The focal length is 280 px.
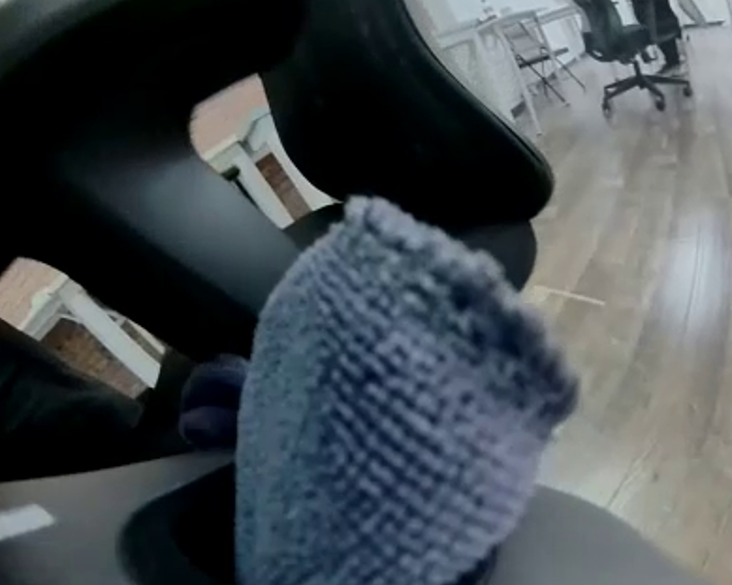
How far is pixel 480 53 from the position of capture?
43.26 inches

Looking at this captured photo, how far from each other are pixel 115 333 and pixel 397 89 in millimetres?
1081

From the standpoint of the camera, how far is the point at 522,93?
213.3 cm

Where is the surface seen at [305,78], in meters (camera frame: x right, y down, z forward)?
(-0.071, -0.289, 0.326)

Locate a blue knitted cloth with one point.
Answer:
[377, 424]

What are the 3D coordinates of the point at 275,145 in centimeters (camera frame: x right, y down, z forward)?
(-24.4, -41.9, 72.8)

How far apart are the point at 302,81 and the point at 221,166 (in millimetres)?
619

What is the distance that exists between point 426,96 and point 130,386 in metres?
1.85

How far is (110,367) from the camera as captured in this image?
3.869 ft

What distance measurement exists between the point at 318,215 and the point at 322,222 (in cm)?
5.7

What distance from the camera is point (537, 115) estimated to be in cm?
187.0

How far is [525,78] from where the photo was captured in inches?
86.34

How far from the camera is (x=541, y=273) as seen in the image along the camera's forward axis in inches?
31.83

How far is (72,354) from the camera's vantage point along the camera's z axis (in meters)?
1.09

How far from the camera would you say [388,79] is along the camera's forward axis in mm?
239
